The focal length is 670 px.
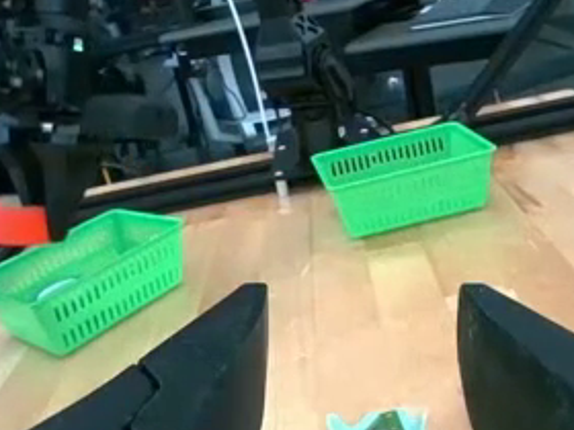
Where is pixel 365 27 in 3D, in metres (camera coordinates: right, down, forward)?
(0.158, -0.374, 1.311)

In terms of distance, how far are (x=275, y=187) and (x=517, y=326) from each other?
2.371 ft

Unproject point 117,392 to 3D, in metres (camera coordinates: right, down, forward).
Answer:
(-0.018, 0.019, 0.070)

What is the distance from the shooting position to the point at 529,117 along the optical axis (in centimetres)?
78.7

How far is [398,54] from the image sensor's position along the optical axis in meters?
1.16

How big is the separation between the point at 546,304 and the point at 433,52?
0.78 metres

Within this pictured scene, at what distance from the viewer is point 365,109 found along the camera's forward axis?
32.65 inches

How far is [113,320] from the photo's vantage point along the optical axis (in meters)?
0.56

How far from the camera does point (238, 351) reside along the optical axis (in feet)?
0.27

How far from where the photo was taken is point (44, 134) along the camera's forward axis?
433 millimetres

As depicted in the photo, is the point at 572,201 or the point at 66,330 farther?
the point at 572,201

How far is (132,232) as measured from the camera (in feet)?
2.06

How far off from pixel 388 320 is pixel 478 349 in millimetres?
388

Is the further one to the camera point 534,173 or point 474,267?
point 534,173

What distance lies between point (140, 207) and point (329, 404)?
0.49 m

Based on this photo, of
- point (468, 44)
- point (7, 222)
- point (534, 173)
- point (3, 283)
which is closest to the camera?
point (7, 222)

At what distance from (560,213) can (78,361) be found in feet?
1.37

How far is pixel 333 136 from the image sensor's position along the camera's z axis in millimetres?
759

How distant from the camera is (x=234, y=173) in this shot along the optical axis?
0.85 m

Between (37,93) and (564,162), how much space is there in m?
0.52

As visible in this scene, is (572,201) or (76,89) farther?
(572,201)

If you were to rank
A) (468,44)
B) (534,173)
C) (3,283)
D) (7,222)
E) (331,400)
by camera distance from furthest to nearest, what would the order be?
(468,44)
(534,173)
(3,283)
(7,222)
(331,400)

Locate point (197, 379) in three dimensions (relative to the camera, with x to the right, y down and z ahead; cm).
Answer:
(-1.0, 1.8, 7.3)
